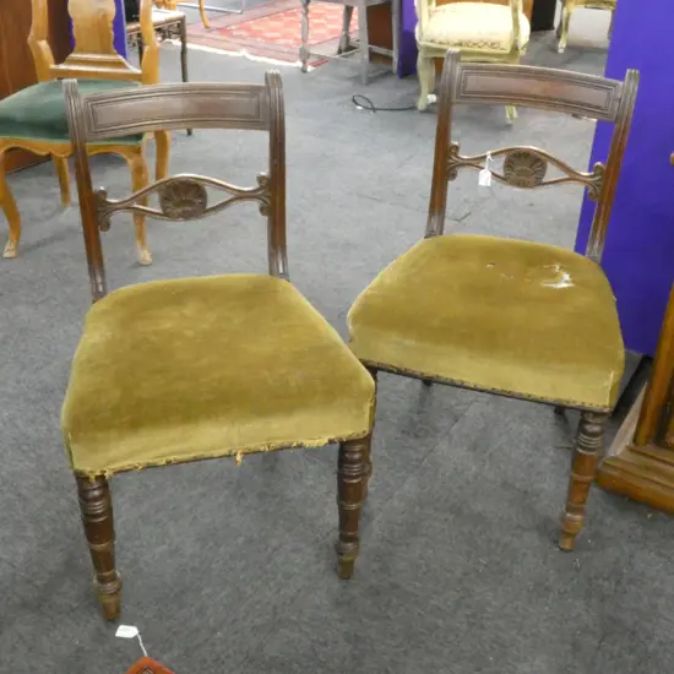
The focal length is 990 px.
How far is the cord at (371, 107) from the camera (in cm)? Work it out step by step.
Endpoints: (351, 97), (415, 109)
Real size ≈ 30.7 cm
Apparent size = √((415 - 351)² + (109 - 97)²) = 65 px
Distance from the camera = focal length × real size / apparent size = 990 × 30.7 / 65 = 467.6 cm
